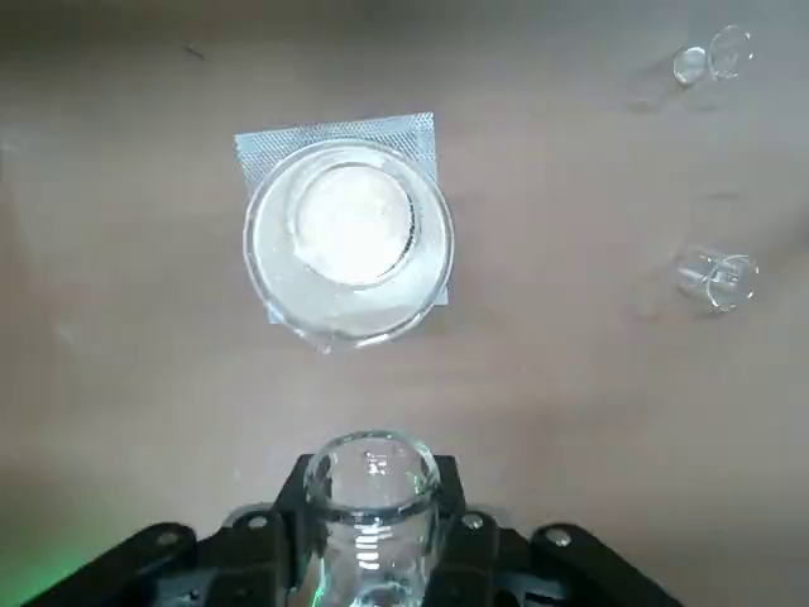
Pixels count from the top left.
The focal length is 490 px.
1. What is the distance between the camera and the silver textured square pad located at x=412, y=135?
It's about 12.3 in away.
